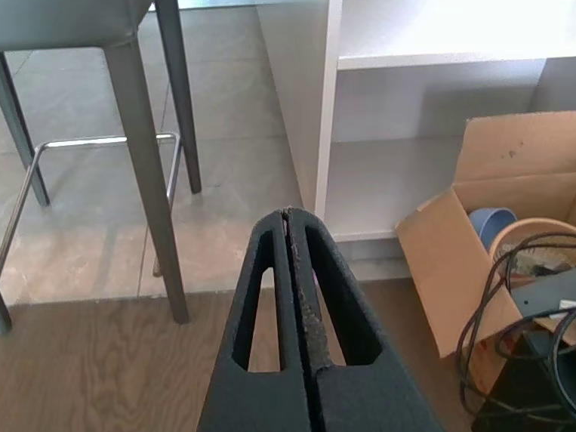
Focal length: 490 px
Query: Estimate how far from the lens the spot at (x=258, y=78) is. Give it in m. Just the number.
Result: 1.764
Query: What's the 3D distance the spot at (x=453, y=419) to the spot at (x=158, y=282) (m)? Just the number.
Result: 0.606
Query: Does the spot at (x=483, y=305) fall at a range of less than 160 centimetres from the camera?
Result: yes
